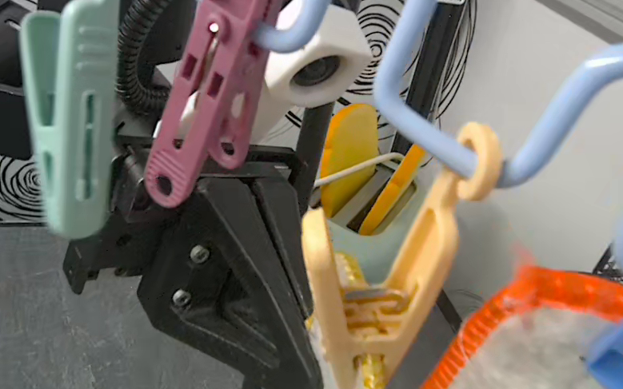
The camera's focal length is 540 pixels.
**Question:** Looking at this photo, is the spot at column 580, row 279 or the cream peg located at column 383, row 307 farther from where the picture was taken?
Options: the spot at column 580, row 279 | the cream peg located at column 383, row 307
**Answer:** the cream peg located at column 383, row 307

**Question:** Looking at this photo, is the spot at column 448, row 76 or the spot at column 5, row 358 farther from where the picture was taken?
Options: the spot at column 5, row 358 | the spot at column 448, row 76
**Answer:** the spot at column 448, row 76

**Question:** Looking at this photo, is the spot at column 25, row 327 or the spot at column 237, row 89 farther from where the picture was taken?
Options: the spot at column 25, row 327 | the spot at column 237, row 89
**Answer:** the spot at column 25, row 327

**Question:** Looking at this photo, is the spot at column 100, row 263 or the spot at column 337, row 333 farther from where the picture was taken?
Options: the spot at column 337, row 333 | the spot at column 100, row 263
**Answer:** the spot at column 100, row 263

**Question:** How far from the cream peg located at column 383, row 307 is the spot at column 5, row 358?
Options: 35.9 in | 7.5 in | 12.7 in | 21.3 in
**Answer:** 21.3 in

